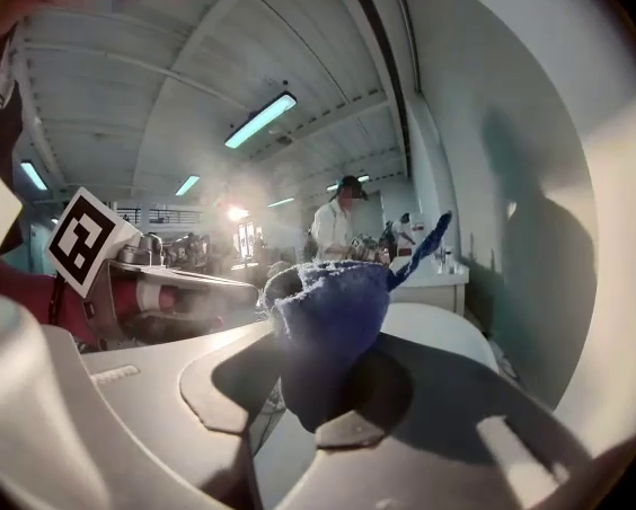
From the viewpoint of this photo, the surface at (205, 143) is 6.6 ft away.
Going straight from the surface at (205, 143) to the surface at (327, 123) covers 6.4 ft.
The surface at (435, 201) and the surface at (272, 366) sit about 6.8 ft from each other.
The range from the camera to the surface at (327, 123) is 6.8 ft.
